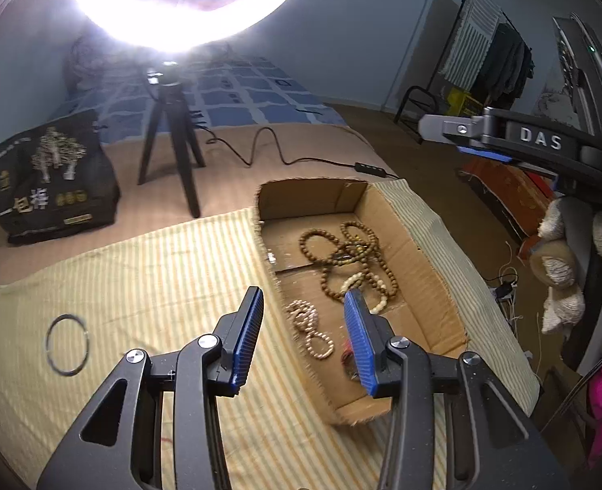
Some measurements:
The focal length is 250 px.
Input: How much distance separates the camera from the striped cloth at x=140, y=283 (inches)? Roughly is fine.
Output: 9
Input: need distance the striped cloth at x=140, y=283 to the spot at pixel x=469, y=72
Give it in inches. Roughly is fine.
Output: 89
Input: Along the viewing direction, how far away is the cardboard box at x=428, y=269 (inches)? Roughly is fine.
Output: 10
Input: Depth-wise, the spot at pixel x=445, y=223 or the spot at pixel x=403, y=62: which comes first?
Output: spot at pixel x=445, y=223
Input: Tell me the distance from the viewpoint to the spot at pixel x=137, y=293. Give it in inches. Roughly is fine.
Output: 9
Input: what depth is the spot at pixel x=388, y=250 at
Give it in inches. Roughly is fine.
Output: 13
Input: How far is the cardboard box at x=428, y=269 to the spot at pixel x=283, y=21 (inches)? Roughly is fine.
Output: 62
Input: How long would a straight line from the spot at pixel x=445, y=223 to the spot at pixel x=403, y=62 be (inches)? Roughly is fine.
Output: 56
